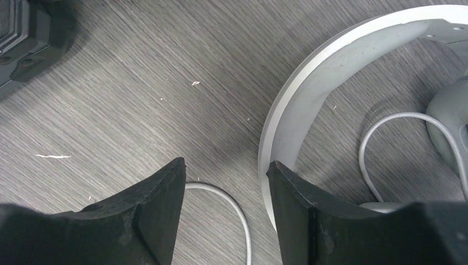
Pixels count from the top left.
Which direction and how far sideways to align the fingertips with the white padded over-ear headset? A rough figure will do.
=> Close to 129 mm right.
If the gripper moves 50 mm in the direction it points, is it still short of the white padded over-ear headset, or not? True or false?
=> true
